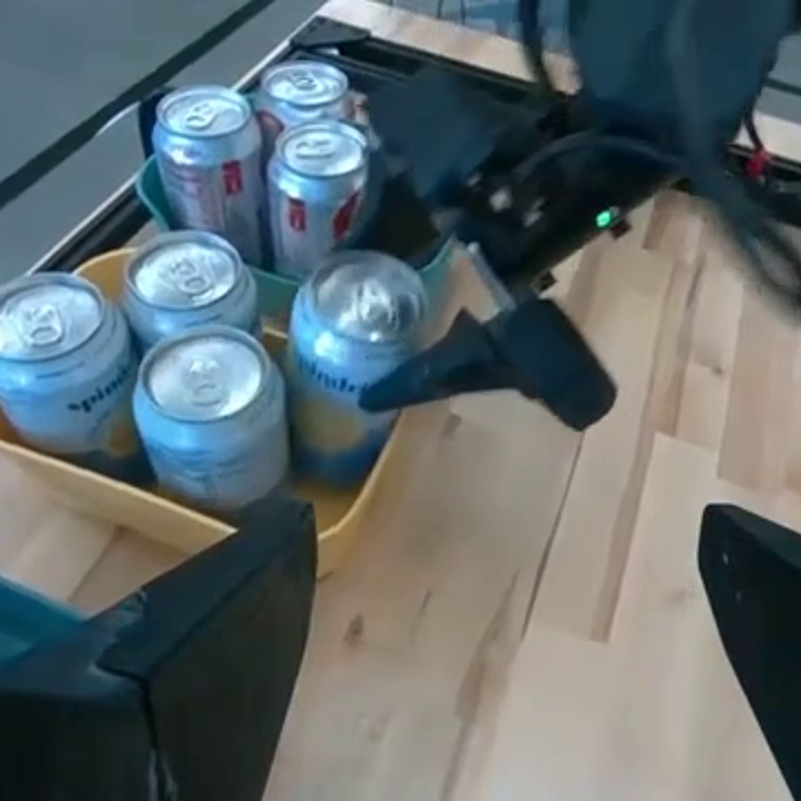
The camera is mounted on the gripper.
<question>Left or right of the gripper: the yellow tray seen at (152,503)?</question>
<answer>That's left.</answer>
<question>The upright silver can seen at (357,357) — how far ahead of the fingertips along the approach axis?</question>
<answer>Close to 21.9 centimeters.</answer>
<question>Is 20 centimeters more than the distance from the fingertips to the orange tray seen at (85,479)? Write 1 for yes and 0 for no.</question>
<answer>0</answer>
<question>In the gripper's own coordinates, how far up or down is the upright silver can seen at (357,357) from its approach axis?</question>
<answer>Shift 3.5 centimeters down.</answer>
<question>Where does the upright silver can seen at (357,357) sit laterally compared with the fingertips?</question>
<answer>Approximately 5.2 centimeters to the left.</answer>
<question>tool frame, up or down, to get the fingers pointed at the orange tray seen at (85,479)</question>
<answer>Move down.</answer>
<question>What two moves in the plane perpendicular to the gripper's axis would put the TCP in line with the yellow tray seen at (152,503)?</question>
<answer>Go 13.8 centimeters to the left and 9.0 centimeters down.</answer>
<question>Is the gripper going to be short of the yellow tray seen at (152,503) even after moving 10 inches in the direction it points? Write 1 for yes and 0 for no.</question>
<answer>0</answer>
